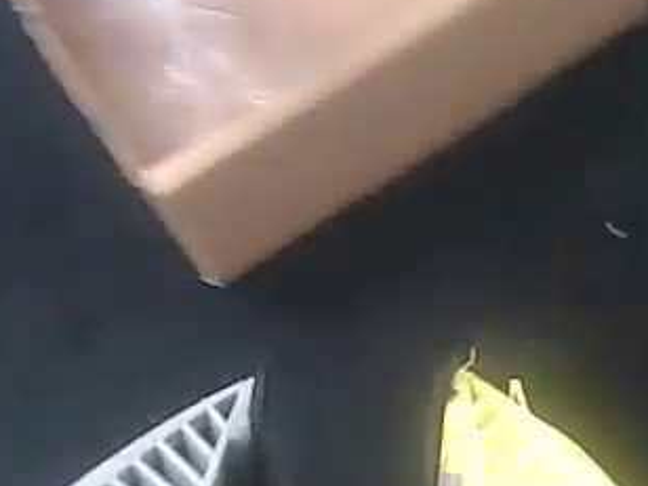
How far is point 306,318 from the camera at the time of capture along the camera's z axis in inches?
10.08

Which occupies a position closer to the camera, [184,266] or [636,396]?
[636,396]

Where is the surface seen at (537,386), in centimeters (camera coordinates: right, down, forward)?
(5.3, 3.5, 23.4)

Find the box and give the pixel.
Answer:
[405,9]

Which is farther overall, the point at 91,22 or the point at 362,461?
the point at 91,22

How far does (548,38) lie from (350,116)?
66 millimetres

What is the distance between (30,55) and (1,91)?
1.6 centimetres

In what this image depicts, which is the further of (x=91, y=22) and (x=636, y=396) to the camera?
(x=91, y=22)

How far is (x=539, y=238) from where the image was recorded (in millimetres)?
254

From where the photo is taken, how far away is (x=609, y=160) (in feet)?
0.854

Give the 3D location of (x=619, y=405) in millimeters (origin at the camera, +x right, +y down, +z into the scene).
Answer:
(71, 39, 228)

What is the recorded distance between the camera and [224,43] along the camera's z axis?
0.231 metres

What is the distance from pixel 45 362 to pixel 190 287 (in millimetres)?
44

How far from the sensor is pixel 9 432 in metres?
0.258

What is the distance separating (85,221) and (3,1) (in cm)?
10.6

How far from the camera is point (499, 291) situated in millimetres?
249

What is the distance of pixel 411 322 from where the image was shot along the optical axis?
0.818 feet

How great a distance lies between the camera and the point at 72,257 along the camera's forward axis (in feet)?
0.924
